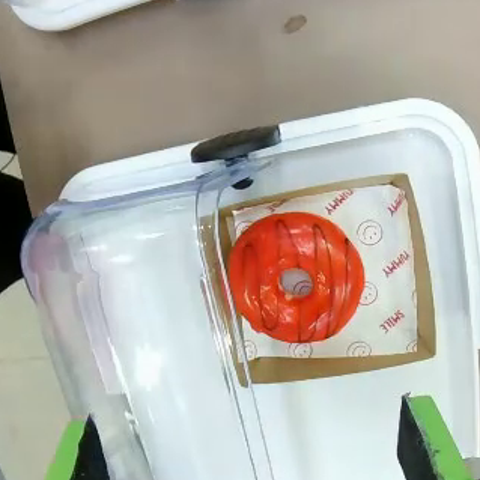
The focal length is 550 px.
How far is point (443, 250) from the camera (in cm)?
36.1
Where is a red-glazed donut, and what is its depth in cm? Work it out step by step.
Location: (294, 240)
Opposite edges: (229, 277), (363, 277)
Apparent span = 363 - 229 = 134 px
True span ≈ 9.1 cm
Distance from the camera = focal length · true span / apparent span = 550 · 9.1 / 134 = 37.4 cm
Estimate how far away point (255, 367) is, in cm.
40.0
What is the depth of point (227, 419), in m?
0.44
